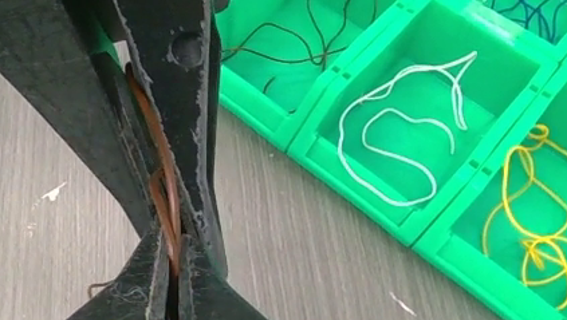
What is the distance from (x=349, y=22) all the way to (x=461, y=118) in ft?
0.460

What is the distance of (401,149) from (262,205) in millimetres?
133

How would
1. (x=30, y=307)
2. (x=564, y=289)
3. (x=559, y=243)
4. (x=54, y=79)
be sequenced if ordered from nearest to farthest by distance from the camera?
(x=54, y=79)
(x=30, y=307)
(x=564, y=289)
(x=559, y=243)

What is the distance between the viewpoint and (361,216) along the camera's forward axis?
0.494 meters

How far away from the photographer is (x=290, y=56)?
558mm

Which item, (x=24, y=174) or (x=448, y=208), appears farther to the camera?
(x=24, y=174)

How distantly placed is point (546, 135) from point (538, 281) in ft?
0.400

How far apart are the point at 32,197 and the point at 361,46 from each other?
295mm

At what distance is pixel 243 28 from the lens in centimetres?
53.4

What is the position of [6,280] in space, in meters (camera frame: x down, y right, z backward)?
(0.095, -0.217, -0.423)

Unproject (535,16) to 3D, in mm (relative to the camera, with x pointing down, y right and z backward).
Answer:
(-139, 240, -616)

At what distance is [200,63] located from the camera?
124 millimetres

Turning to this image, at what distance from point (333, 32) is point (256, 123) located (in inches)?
5.85

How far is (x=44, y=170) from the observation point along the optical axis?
0.472m

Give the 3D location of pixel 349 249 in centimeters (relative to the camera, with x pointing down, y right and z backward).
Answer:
(7.2, 5.0, -47.8)

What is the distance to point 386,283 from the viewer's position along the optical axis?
46.9 cm

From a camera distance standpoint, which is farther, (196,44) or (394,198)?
(394,198)

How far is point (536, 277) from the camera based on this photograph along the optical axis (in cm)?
47.5

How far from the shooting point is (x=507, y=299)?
436mm

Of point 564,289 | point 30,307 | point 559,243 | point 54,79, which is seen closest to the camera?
point 54,79

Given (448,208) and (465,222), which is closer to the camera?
(448,208)

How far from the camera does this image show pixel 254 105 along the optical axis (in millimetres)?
483

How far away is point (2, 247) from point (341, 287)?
10.72 inches
